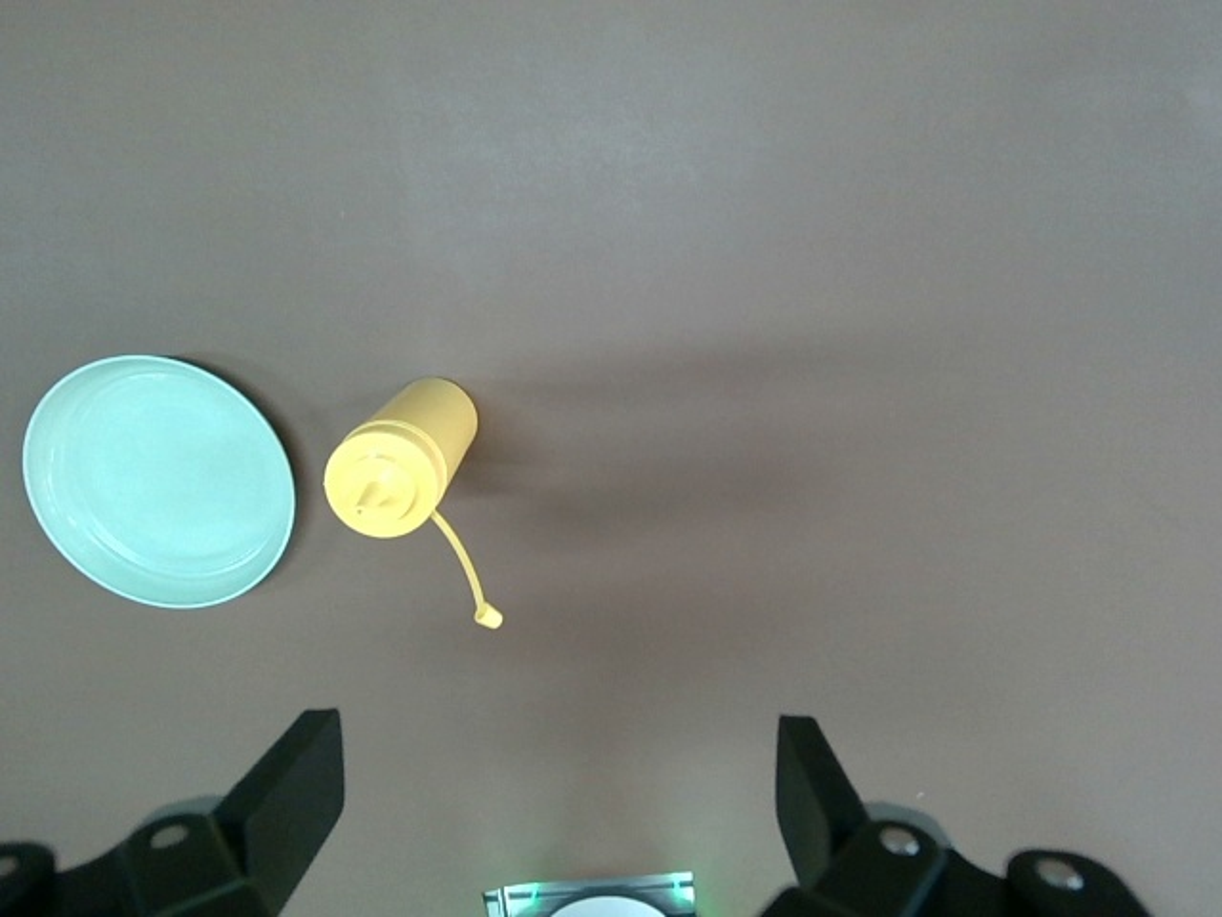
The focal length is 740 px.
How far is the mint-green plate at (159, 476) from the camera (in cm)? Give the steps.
Real size ≈ 20.0 cm
Edges: (59, 381), (259, 581)
Apparent size = √((259 - 59)² + (581 - 381)²) = 283 px
Distance from the camera = focal length · real size / apparent size = 740 · 20.0 / 283 = 52.3 cm
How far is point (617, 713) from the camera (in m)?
0.638
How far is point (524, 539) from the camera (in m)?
0.589
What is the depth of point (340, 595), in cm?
60.2
